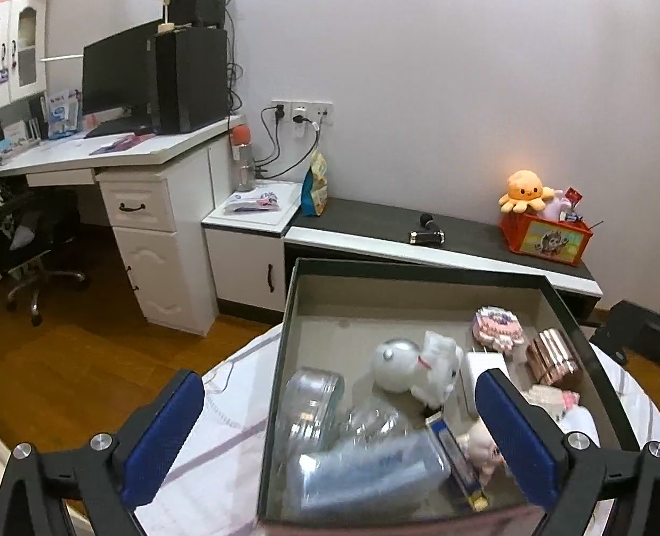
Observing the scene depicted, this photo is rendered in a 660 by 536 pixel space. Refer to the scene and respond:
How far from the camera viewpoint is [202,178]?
1.016 metres

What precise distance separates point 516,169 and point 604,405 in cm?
114.6

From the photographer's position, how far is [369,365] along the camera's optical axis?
0.279m

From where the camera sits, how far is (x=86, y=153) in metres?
0.856

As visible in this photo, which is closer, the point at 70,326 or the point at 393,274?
the point at 393,274

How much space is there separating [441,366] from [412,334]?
10.0cm

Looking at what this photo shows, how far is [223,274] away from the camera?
1183 mm

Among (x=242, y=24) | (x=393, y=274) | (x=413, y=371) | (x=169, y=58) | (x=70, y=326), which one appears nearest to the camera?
(x=413, y=371)

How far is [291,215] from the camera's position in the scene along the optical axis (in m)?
1.103

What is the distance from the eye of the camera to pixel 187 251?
101.7cm

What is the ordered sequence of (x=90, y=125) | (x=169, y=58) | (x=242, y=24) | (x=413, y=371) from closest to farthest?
(x=413, y=371) → (x=169, y=58) → (x=242, y=24) → (x=90, y=125)

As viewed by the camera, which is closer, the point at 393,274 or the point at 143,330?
the point at 393,274

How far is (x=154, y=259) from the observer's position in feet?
3.296

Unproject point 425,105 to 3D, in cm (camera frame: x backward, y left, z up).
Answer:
(-105.1, -34.2, 59.1)

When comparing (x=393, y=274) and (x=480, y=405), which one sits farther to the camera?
(x=393, y=274)

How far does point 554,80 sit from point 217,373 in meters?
1.354

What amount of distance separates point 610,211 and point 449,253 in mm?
887

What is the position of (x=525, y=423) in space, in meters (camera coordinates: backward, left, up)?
(-0.071, -0.054, -0.043)

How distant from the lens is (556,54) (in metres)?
0.796

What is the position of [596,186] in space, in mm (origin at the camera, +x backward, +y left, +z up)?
(-1020, -1125, 355)

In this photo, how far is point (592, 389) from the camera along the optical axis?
21.0 cm

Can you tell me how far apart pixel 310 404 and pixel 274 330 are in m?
0.137

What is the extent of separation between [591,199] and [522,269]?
1.845 feet
